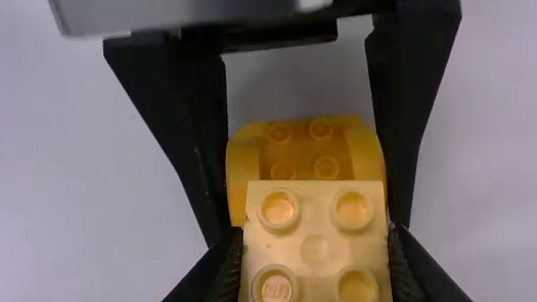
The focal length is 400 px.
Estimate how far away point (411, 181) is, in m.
0.133
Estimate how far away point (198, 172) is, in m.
0.126
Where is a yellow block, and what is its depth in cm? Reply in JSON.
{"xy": [314, 272], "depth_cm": 8.4}
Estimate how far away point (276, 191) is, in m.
0.091
